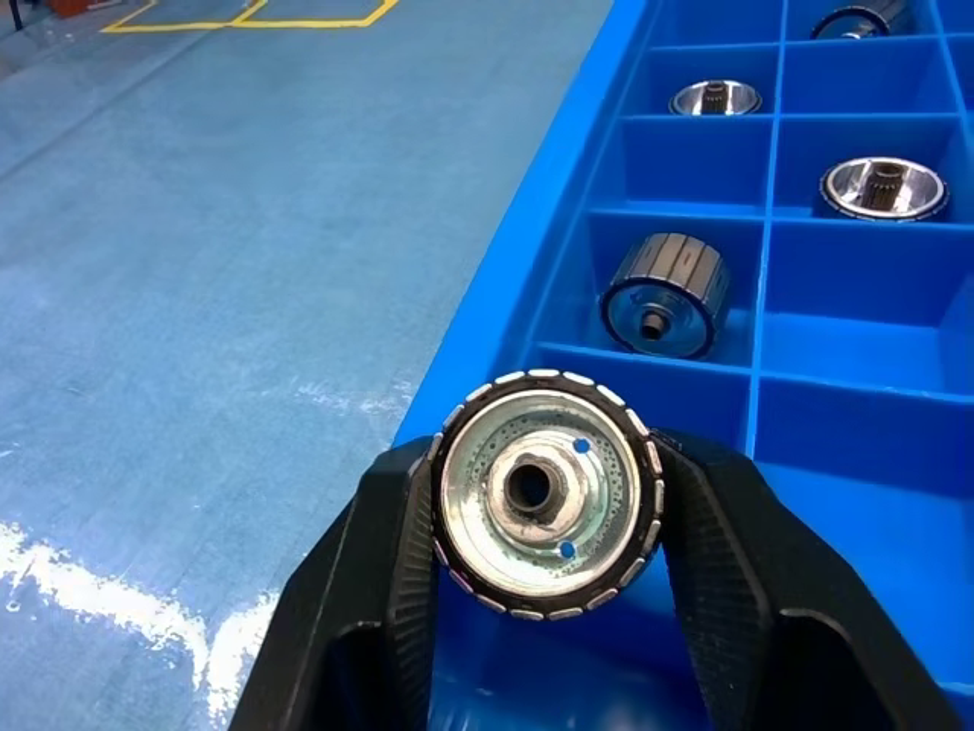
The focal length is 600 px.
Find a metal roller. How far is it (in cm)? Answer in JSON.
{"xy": [664, 300], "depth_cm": 16.7}
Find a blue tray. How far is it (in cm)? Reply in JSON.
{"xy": [846, 392], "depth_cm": 13.3}
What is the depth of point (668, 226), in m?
0.178
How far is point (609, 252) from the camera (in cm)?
18.8
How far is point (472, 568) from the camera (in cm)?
9.1
